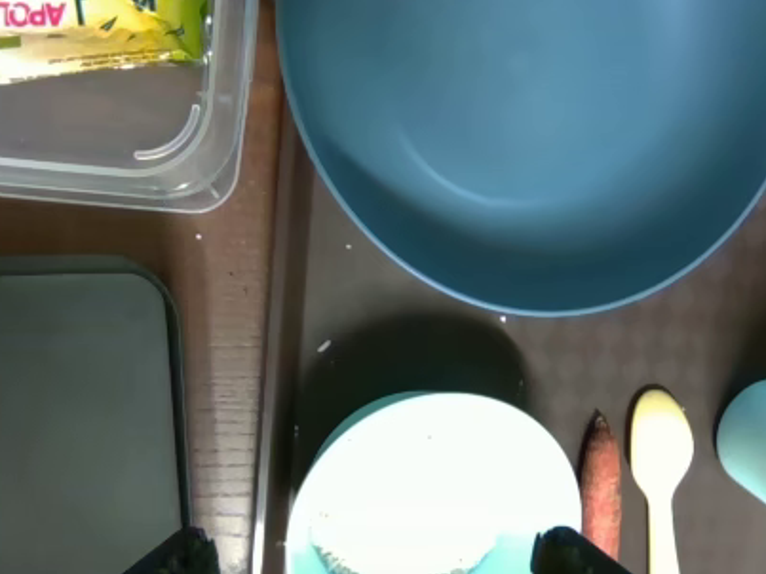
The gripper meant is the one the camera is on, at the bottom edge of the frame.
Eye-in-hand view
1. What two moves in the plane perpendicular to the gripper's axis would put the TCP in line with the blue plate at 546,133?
76 mm to the right / 35 mm up
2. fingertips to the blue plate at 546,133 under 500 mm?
Yes
